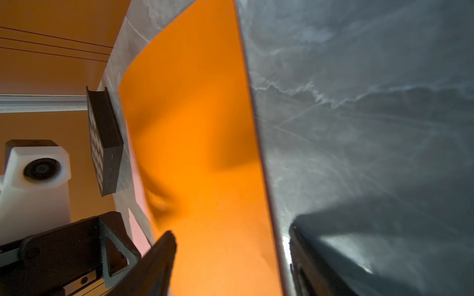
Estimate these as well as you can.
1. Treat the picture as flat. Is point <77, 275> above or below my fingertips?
below
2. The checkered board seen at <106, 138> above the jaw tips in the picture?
yes
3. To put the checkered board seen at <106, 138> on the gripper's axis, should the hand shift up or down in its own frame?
down
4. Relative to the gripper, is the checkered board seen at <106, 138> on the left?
yes
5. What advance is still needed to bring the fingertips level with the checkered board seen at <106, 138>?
approx. 26.1 cm
